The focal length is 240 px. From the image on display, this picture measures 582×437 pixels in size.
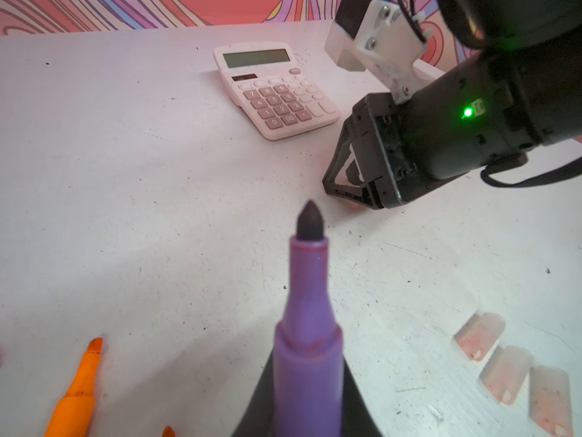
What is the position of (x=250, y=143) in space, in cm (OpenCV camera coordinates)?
(-4.4, -7.8, 27.6)

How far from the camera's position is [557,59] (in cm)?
9.2

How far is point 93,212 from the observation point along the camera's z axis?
199 mm

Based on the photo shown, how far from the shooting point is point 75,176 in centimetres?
21.8

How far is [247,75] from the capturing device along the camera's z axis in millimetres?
317

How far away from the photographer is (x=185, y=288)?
17.2 centimetres

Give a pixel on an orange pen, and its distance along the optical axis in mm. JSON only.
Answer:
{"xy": [81, 386], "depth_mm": 127}

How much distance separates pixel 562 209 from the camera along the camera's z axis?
0.920 ft

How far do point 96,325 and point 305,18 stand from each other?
0.747 m

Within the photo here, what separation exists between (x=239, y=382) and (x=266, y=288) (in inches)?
2.16

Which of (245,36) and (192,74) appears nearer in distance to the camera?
(192,74)

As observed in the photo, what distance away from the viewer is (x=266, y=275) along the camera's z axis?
0.606 feet

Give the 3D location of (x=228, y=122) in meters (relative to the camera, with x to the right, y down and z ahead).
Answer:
(-0.073, -0.106, 0.294)

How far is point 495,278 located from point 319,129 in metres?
0.239

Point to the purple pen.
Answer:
[308,321]

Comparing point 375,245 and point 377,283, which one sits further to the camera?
point 375,245

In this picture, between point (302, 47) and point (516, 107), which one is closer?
point (516, 107)

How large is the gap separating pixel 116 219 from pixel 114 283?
5.3cm

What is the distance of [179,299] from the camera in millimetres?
167
